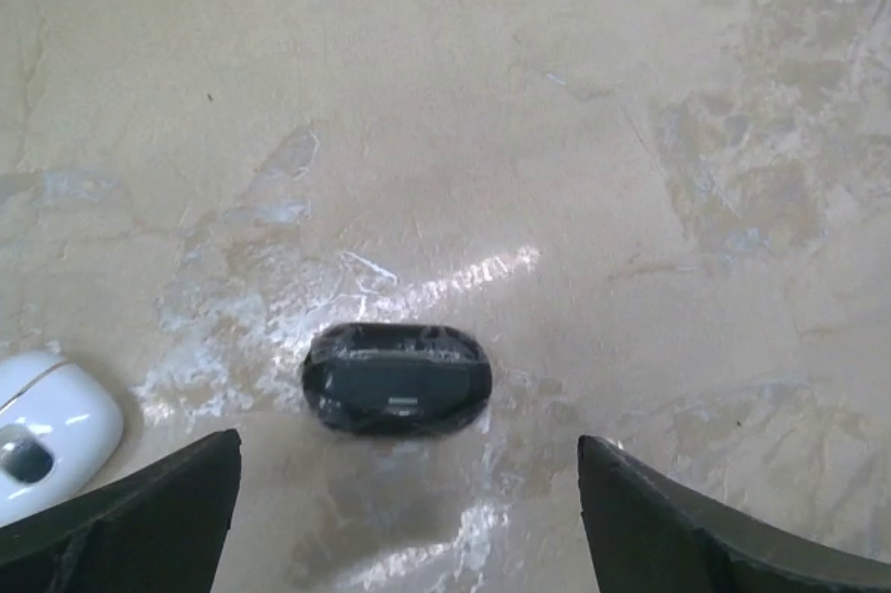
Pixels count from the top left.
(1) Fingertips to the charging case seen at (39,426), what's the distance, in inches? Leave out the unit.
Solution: 4.5
